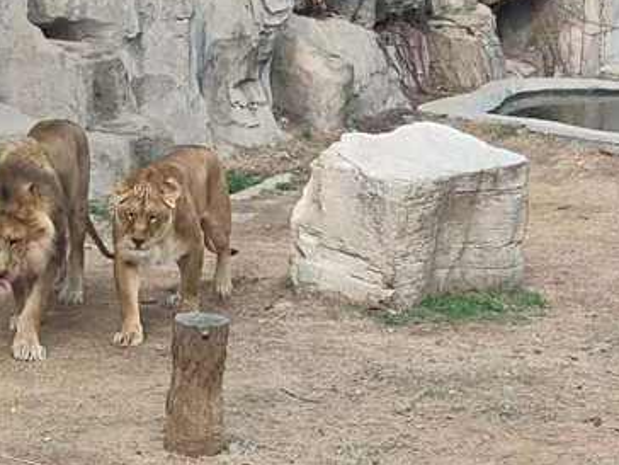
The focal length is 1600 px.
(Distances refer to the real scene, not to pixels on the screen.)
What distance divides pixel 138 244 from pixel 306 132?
7.68 metres

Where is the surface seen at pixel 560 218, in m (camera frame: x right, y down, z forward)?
(1.70, -0.09, 10.93)

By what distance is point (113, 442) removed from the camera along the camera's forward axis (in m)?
5.63

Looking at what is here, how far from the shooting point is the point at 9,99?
33.8 feet

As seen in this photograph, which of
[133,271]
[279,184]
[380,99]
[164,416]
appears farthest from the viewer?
[380,99]

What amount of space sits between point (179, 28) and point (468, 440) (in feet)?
23.3

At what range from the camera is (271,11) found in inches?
547

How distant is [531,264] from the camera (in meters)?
9.20

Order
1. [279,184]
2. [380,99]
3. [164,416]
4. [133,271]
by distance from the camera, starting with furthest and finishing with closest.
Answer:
[380,99]
[279,184]
[133,271]
[164,416]

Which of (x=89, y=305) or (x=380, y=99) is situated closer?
(x=89, y=305)

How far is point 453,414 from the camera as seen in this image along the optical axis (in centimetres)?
621

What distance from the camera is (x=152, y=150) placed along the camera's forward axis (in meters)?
11.2

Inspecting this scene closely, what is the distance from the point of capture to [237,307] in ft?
26.0

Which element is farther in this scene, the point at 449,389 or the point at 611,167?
the point at 611,167

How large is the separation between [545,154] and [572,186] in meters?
1.67

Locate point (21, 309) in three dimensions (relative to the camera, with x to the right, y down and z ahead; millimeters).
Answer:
(-1269, 337, 6982)

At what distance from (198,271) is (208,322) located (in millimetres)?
2108

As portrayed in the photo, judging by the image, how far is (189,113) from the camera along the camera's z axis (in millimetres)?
12471

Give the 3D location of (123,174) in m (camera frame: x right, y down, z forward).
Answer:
(-1.27, -0.39, 10.81)

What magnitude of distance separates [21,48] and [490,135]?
18.6ft

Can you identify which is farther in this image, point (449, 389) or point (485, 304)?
point (485, 304)

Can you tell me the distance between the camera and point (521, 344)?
739cm

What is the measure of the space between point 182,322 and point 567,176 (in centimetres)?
802
